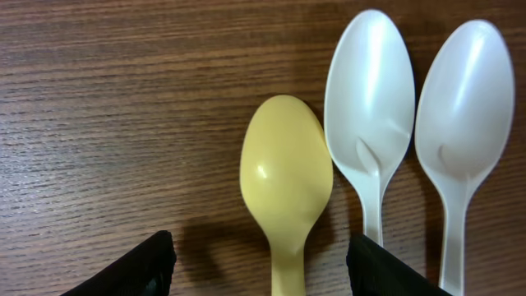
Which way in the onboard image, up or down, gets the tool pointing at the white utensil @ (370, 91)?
Up.
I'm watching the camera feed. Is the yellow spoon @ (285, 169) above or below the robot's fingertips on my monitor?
Above.
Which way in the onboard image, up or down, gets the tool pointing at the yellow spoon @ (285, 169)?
Up.
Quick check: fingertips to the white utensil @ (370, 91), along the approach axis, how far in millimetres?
23 millimetres.
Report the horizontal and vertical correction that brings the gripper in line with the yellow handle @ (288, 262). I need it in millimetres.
10 millimetres to the right, 10 millimetres down.
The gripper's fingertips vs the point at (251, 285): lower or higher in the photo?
Higher.
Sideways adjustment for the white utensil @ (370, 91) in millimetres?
39 millimetres to the right.
